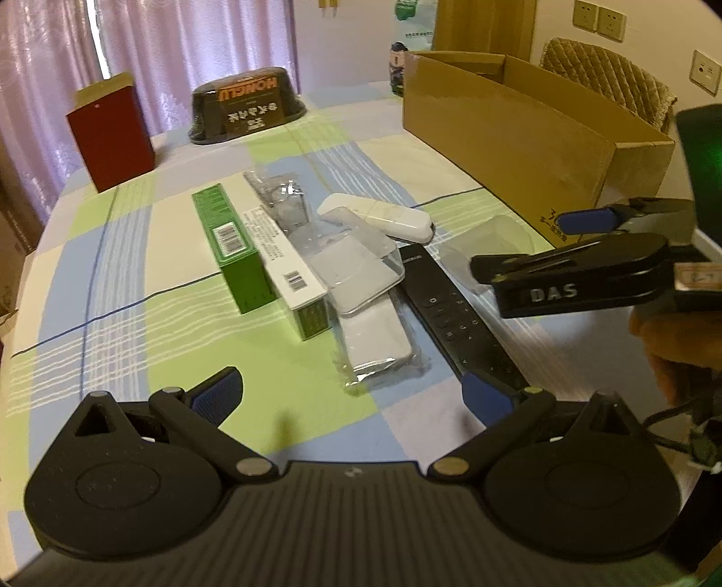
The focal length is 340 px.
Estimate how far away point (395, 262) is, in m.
0.248
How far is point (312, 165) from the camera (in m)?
0.403
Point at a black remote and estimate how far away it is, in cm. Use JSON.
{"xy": [456, 316], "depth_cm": 22.8}
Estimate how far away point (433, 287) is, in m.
0.246
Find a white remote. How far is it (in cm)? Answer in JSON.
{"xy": [379, 217], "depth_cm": 30.6}
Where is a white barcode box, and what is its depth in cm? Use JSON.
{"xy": [284, 262], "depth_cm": 23.7}
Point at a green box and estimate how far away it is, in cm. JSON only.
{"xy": [230, 244], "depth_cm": 22.8}
